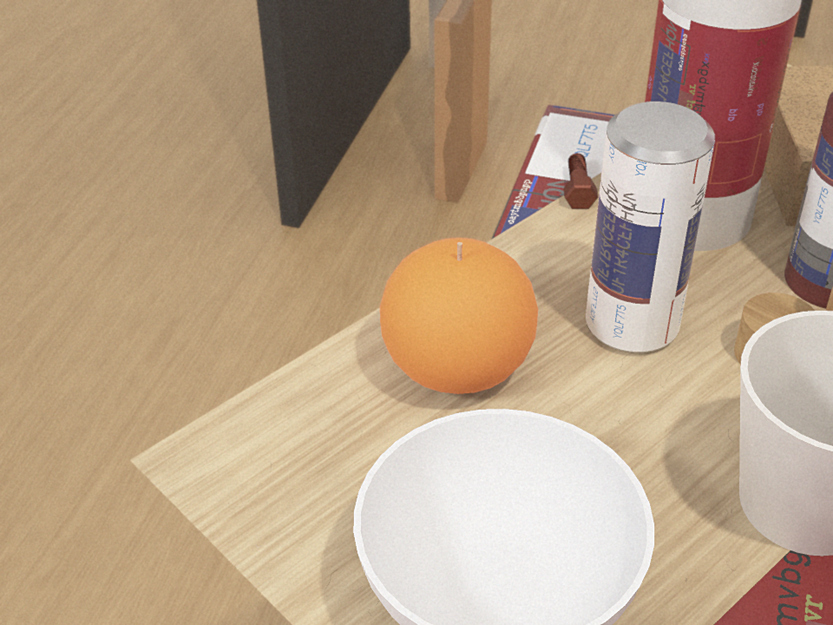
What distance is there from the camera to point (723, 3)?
61.9 centimetres

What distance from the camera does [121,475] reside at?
68.80 inches

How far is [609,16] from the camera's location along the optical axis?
2770 mm

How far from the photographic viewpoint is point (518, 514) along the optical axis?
56.6 centimetres

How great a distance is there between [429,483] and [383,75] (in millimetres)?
2030

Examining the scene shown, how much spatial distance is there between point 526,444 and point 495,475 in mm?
22

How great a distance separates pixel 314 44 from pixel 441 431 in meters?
1.62

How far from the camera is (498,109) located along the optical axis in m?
2.48

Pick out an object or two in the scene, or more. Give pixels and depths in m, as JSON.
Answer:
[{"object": "bolt", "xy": [580, 184], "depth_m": 0.747}]

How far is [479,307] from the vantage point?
58.7cm

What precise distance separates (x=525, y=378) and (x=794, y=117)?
0.26 meters

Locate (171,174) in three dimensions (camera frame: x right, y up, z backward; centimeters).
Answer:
(-47.8, 26.8, -231.4)

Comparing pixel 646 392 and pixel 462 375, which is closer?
pixel 462 375

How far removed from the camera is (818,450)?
49.5 cm

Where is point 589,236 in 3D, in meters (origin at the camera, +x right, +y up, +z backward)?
(0.108, 0.047, -0.738)

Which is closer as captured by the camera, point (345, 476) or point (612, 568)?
point (612, 568)

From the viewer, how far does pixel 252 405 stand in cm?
63.3

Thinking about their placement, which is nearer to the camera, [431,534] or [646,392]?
[431,534]
